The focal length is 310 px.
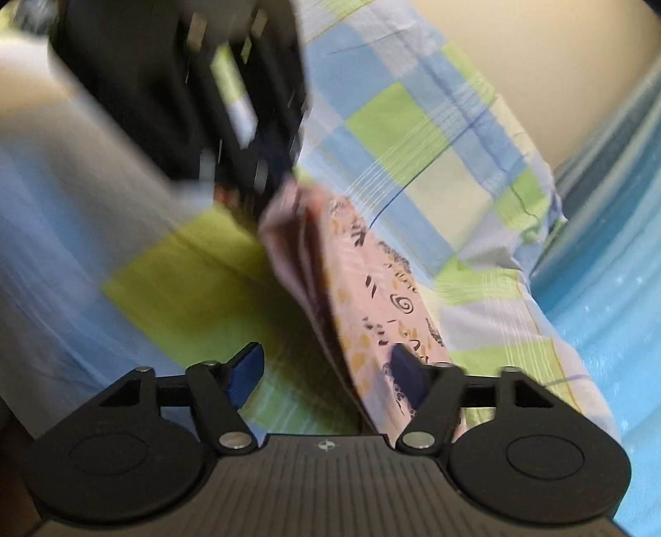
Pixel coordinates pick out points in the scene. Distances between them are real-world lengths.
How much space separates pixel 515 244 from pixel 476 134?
0.26 m

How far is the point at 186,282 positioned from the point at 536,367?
0.44 meters

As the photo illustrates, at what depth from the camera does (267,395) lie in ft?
0.55

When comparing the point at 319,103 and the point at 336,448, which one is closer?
the point at 336,448

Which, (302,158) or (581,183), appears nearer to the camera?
(302,158)

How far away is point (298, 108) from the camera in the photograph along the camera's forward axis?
5.20 inches

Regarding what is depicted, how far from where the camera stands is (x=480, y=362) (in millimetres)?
406

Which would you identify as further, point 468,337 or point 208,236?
point 468,337

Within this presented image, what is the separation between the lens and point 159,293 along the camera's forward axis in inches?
6.09

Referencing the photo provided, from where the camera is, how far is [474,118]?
559mm

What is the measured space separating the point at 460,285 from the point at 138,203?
1.872ft

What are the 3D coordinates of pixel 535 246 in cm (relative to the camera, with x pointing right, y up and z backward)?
(50.6, 8.4, -63.2)

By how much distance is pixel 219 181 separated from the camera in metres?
0.10

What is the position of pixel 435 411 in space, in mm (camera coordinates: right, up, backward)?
(26, -32, -67)

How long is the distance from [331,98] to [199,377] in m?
0.59

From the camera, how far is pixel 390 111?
0.55 m

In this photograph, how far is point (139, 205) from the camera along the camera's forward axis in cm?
17.4

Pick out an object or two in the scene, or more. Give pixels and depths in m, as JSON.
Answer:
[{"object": "plain cream wall", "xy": [537, 62], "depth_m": 0.720}]
